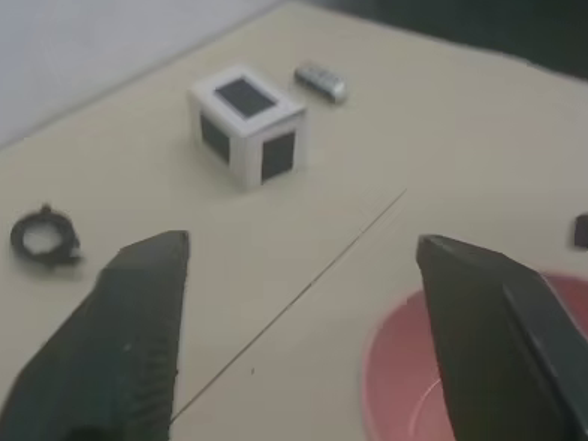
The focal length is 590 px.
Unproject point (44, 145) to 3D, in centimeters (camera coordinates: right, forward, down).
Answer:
(-25.9, 59.7, -7.8)

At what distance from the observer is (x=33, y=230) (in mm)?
478

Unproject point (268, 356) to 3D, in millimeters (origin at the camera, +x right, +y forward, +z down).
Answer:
(-17, 400, 92)

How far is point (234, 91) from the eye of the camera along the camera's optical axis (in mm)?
538

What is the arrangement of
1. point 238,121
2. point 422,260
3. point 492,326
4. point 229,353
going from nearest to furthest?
point 492,326, point 422,260, point 229,353, point 238,121

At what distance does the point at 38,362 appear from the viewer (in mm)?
69

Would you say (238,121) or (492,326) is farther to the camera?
(238,121)

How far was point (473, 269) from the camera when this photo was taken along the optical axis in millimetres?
83

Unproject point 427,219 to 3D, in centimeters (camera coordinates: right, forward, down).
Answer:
(11.3, 51.2, -0.1)

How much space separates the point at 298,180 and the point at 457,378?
460 mm

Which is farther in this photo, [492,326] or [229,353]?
[229,353]

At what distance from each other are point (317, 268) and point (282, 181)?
109 millimetres

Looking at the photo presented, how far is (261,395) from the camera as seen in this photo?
0.376m

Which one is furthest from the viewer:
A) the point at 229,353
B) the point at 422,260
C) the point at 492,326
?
the point at 229,353

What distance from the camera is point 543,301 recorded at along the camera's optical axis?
73 millimetres

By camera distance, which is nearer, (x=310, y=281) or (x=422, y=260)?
(x=422, y=260)

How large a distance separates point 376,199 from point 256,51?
0.343 meters

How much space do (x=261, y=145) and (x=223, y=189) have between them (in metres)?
0.057

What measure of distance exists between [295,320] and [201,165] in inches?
8.03

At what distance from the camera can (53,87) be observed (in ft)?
2.078

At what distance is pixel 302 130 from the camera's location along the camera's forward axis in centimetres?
52.9

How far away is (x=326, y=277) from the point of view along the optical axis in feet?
1.502

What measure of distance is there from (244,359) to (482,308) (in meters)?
0.335
